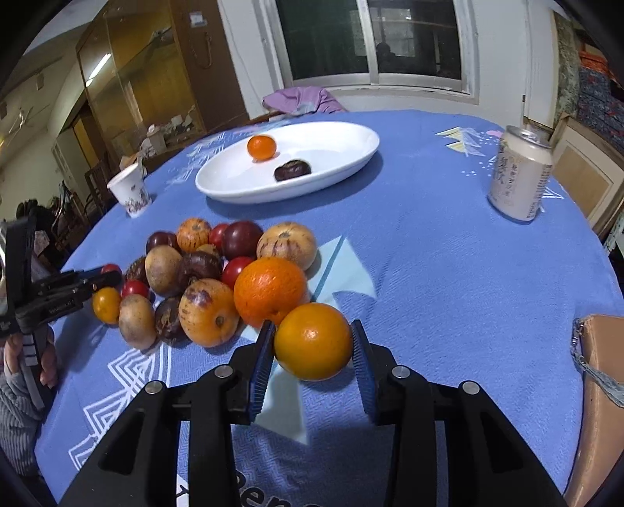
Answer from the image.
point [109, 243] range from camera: 31 cm.
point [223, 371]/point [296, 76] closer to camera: Point [223, 371].
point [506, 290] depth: 14 cm.
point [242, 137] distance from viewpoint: 50 cm.
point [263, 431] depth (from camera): 11 cm.
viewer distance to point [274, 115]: 104 cm.
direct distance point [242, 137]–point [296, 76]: 113 cm.
